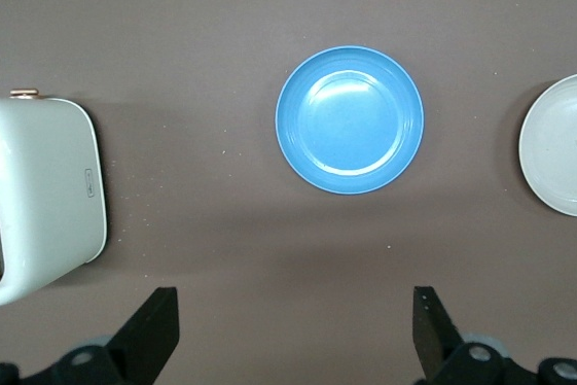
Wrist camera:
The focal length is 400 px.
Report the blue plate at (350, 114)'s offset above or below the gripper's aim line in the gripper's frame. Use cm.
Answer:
6.9 centimeters up.
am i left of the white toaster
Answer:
No.
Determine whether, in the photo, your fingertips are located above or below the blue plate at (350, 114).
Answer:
Below.
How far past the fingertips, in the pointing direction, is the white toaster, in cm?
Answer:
27.1 centimeters.
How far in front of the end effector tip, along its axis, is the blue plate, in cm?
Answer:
39.1 centimeters.
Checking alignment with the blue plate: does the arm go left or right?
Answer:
Right.
